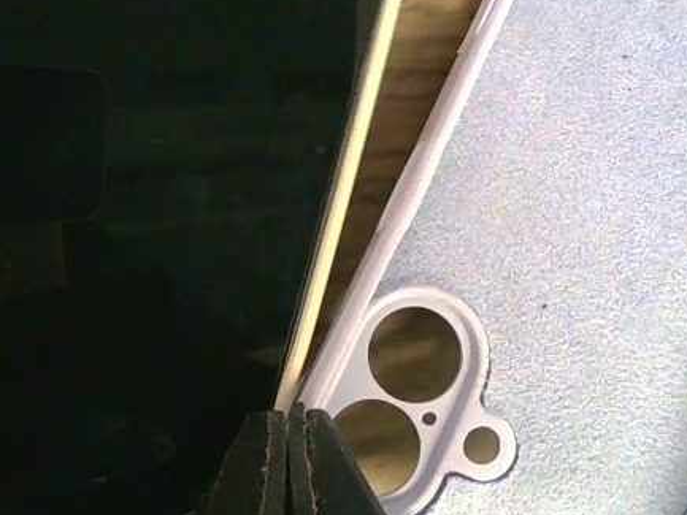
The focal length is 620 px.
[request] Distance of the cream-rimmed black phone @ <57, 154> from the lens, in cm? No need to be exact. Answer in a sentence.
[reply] Seen from the camera, the cream-rimmed black phone @ <57, 154> lies at a depth of 9 cm.
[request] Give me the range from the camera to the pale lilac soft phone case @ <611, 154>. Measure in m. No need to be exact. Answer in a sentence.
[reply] Along the camera's viewing axis, the pale lilac soft phone case @ <611, 154> is 0.14 m out.
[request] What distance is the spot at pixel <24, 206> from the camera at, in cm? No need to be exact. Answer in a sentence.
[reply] Relative to the camera, the spot at pixel <24, 206> sits at a depth of 9 cm.
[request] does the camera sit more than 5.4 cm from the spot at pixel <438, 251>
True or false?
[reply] True.
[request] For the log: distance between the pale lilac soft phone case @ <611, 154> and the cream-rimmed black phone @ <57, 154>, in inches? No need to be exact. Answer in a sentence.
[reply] The pale lilac soft phone case @ <611, 154> and the cream-rimmed black phone @ <57, 154> sit about 5 in from each other.
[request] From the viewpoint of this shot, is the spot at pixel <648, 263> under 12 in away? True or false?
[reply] True.
